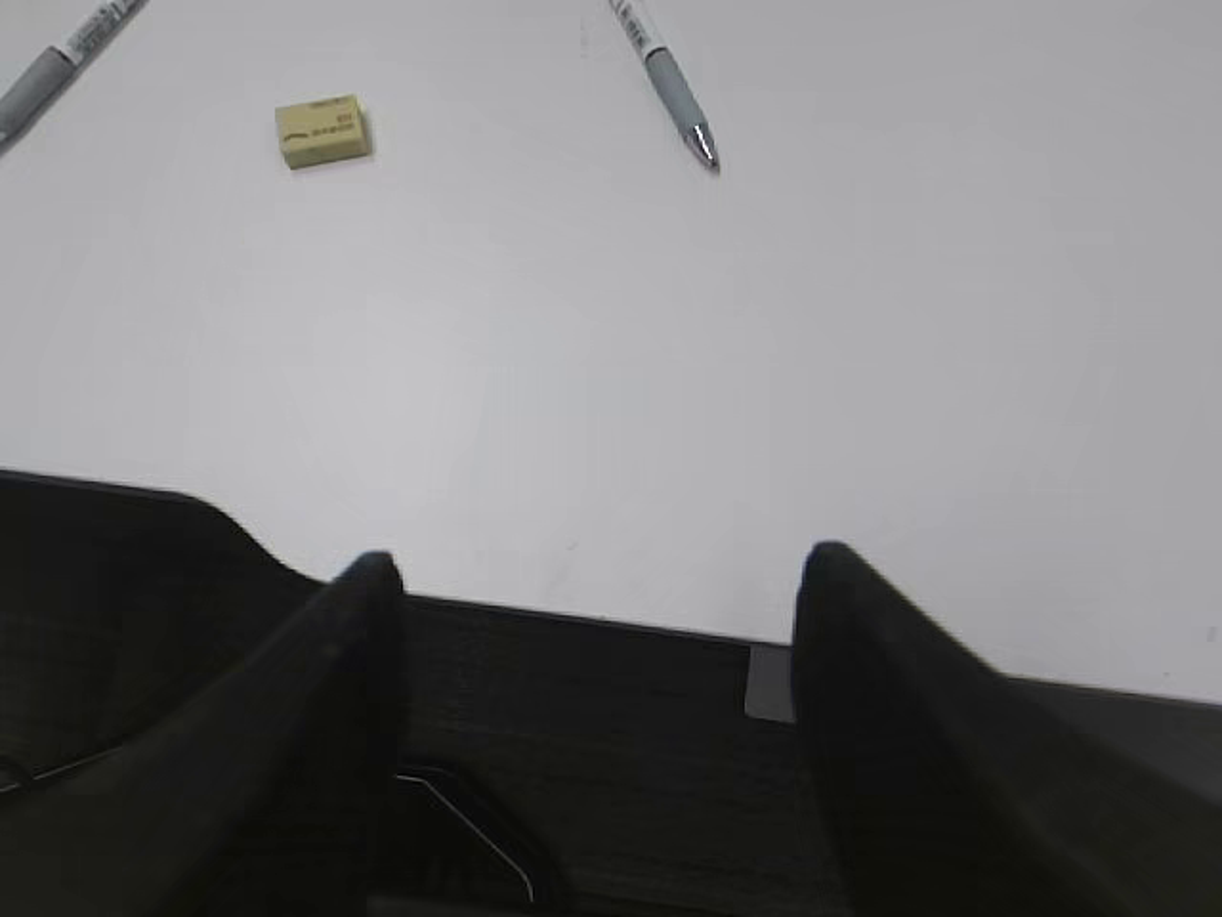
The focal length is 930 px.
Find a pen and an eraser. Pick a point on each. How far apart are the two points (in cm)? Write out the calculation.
Pen: at (642, 33), depth ≈ 38.3 cm
Eraser: at (319, 132), depth ≈ 36.2 cm
Offset in the image plane ≈ 13.3 cm
Depth offset = 38.3 − 36.2 = 2.1 cm
Distance = √(offset in the image plane² + depth offset²) = √(13.3² + 2.1²) = 13.5 cm
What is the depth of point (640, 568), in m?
0.319
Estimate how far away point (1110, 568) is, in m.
0.320
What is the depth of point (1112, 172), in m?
0.370
